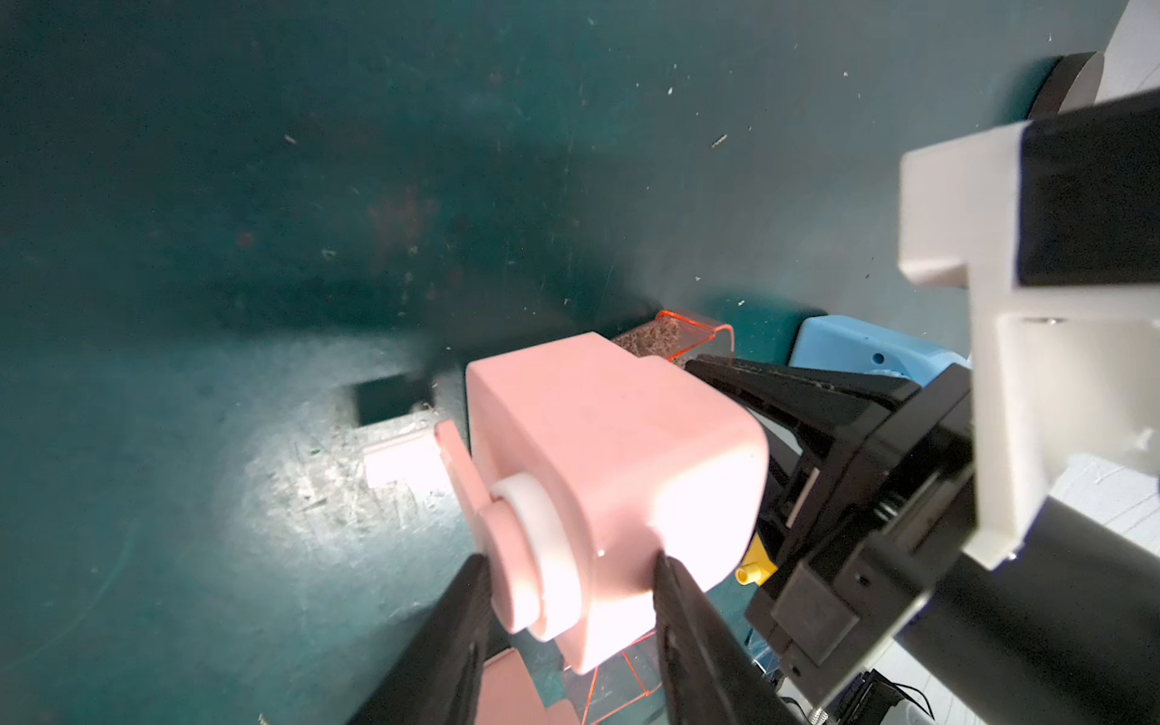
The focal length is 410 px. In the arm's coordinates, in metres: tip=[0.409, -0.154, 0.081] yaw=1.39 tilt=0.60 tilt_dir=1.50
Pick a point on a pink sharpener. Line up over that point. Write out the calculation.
Pink sharpener: at (614, 466)
Spot straight below the gripper: (576, 584)
Gap right in the image ≈ 0.009 m
Gap up in the image ≈ 0.029 m
Image right, in the arm's axes = (cos(yaw), sin(yaw)) = (cos(1.39), sin(1.39)) = (0.180, 0.984)
Image up, in the arm's axes = (-sin(yaw), cos(yaw)) = (-0.984, 0.180)
Move = gap right · image right + gap up · image up = 0.009 · (0.180, 0.984) + 0.029 · (-0.984, 0.180) = (-0.027, 0.014) m
New position = tip + move = (0.409, -0.154) + (-0.027, 0.014) = (0.382, -0.140) m
Distance to move = √((-0.027)² + 0.014²) = 0.030 m
Lined up before the move (within 0.02 m)? 0.030 ≥ 0.02, so no
